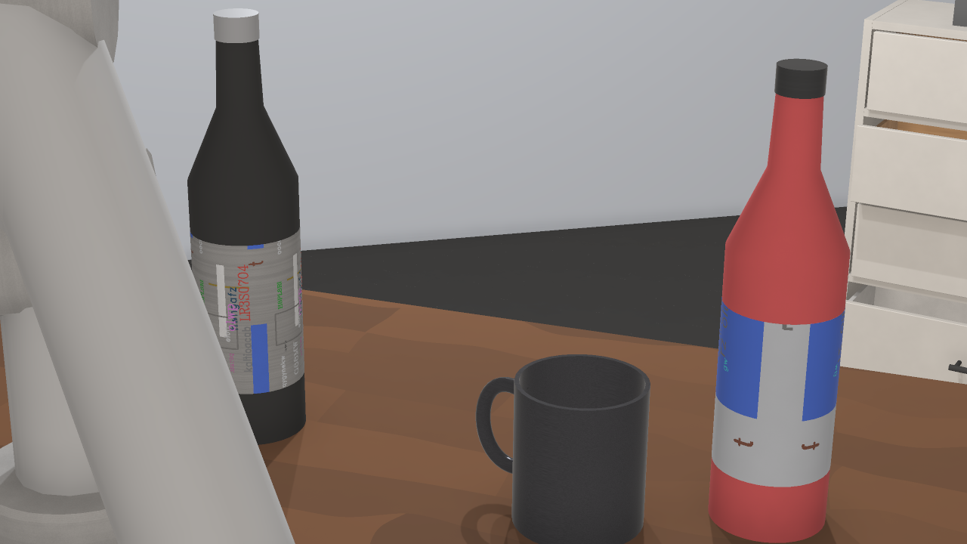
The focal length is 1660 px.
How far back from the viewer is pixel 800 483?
1.04 metres

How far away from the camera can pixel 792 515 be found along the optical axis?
3.441 feet

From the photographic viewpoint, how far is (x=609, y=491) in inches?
40.58

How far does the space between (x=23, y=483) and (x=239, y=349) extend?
17.9 centimetres

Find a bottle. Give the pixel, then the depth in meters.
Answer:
[250, 237], 1.121 meters

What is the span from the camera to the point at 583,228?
4.29 meters

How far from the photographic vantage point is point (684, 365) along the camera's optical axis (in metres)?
1.31

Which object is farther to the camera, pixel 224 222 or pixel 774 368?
pixel 224 222

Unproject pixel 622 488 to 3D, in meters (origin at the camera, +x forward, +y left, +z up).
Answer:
(1.035, -0.086, -0.135)

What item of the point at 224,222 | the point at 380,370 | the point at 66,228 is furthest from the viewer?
the point at 380,370

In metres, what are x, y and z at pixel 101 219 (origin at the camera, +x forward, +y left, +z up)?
(0.788, 0.181, 0.025)

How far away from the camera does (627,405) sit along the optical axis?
1.01m

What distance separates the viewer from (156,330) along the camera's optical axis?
78.1cm

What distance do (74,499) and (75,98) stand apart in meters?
0.32

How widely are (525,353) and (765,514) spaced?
1.087 ft

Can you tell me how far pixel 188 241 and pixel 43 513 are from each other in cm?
306.3

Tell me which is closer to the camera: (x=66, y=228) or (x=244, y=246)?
(x=66, y=228)

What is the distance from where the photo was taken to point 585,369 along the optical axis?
1.09 metres
